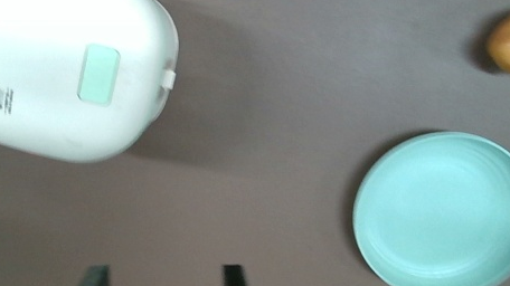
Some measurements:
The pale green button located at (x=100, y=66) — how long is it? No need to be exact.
0.04 m
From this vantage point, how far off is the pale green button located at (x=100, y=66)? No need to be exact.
0.33 m
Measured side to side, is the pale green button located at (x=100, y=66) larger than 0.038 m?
No
